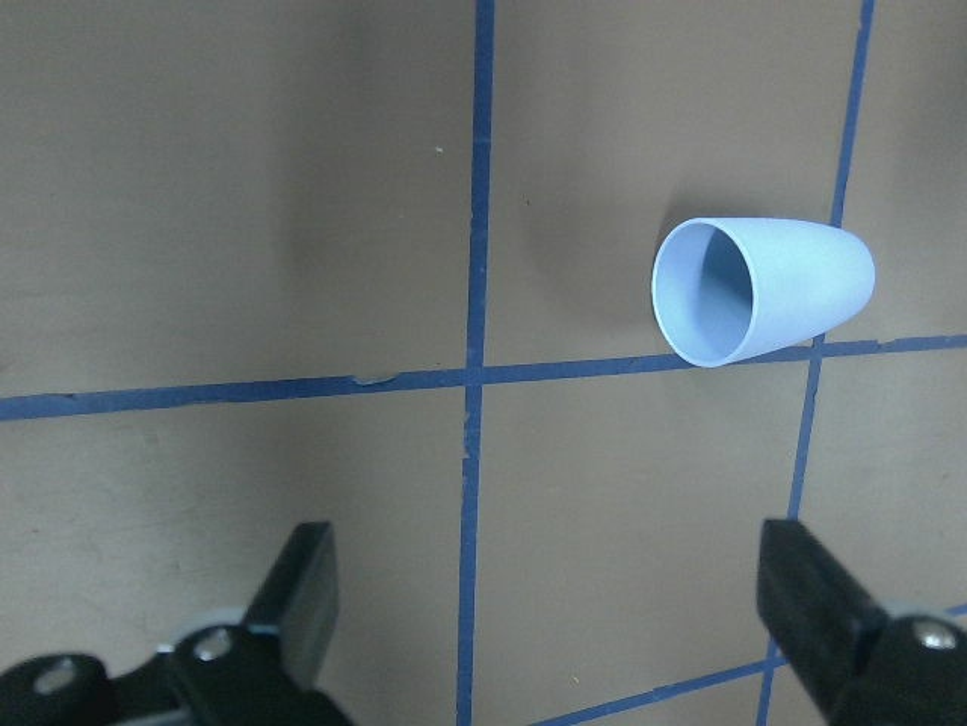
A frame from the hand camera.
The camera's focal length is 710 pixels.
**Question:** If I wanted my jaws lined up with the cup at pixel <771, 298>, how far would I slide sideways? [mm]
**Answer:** About 121 millimeters to the right.

